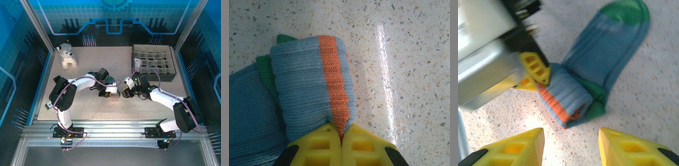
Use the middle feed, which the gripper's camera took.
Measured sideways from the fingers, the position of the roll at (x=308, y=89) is 20 mm to the left.
